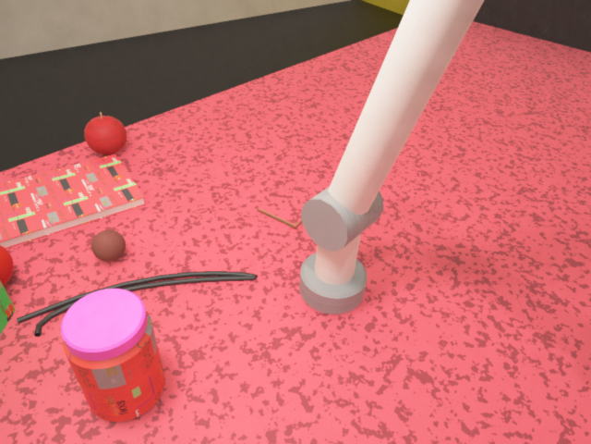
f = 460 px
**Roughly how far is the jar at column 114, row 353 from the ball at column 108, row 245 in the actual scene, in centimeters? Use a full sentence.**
As the crow flies, the jar at column 114, row 353 to the ball at column 108, row 245 is 22.3 cm.

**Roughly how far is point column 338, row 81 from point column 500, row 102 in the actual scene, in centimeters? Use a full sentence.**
distance from point column 338, row 81 to point column 500, row 102 is roughly 35.8 cm

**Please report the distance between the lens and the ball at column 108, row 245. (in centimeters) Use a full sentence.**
The ball at column 108, row 245 appears at a camera distance of 56.2 cm.

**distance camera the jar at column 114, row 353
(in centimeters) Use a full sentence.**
Seen from the camera, the jar at column 114, row 353 lies at a depth of 36.9 cm.

